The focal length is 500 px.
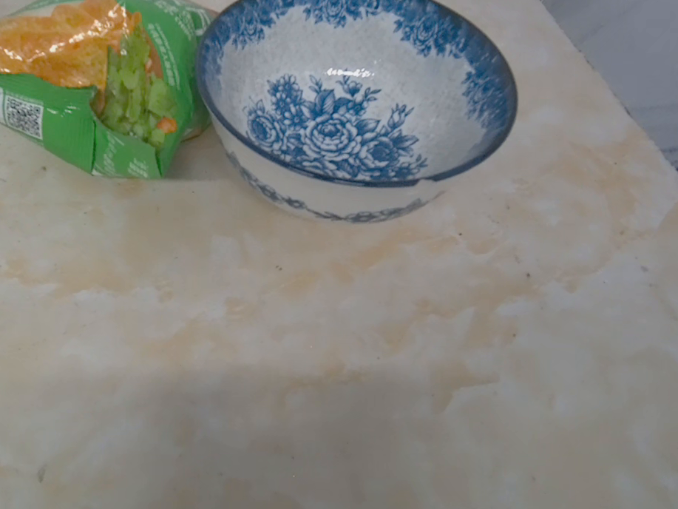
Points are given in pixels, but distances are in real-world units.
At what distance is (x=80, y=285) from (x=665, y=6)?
0.364 metres

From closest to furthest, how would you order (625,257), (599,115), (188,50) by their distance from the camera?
(188,50) → (625,257) → (599,115)

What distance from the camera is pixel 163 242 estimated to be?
19.5cm

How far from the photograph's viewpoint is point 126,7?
17.5 centimetres

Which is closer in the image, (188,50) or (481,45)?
(188,50)

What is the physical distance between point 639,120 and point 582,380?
224 mm

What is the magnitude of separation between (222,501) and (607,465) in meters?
0.125

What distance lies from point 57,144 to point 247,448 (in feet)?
0.446

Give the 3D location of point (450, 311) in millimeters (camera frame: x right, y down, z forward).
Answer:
(39, 20, 209)

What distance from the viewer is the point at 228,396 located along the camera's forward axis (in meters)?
0.168

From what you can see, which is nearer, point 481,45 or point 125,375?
point 125,375

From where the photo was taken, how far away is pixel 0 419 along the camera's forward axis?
14.4 centimetres

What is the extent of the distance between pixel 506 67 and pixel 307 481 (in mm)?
152

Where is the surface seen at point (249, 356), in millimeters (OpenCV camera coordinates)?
(-33, 35, 178)

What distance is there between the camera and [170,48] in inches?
6.97

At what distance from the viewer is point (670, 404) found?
208 mm

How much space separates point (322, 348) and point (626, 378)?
4.24 inches

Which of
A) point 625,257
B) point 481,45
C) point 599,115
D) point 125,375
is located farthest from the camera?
point 599,115

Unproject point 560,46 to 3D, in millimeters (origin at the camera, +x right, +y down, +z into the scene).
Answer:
(122, -113, 328)

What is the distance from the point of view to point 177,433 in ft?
0.517

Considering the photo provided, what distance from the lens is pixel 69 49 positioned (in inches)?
6.76

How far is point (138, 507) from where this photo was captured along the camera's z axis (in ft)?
0.470
